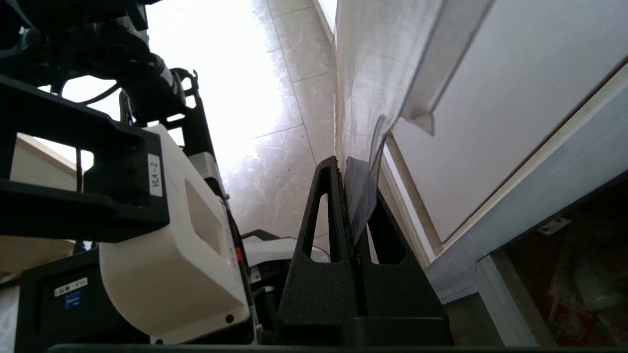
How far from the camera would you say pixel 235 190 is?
1537 millimetres

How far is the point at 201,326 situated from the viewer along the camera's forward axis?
1.416ft

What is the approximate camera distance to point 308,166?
1534 mm

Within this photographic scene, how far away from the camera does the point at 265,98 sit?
177.6 cm

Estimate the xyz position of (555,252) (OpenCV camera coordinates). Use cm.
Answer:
(27.9, 8.9, 36.6)

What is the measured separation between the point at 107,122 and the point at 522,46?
58.6 cm

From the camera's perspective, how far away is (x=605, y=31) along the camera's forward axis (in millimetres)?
381

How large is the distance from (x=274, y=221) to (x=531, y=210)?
1.242m

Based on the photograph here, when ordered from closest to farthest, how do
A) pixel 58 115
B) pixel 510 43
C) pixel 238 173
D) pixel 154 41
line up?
pixel 58 115
pixel 510 43
pixel 238 173
pixel 154 41

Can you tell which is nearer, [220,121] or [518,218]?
[518,218]

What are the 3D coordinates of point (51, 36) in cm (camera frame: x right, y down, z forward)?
(-36.8, -19.6, 44.7)

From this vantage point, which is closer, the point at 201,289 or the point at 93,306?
the point at 201,289

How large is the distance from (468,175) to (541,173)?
59.0 cm

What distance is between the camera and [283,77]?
71.89 inches

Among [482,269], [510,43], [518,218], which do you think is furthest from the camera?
[510,43]

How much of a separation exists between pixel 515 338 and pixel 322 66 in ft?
5.484

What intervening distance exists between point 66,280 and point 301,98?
144.0cm

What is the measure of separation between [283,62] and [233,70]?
0.309m

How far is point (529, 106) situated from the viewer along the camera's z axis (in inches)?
20.96

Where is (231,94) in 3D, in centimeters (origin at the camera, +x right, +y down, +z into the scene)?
(-47.1, -46.1, 182.3)

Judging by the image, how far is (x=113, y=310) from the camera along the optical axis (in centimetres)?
43.0

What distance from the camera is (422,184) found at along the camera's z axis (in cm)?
115.3

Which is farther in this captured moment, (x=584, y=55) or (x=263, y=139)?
(x=263, y=139)
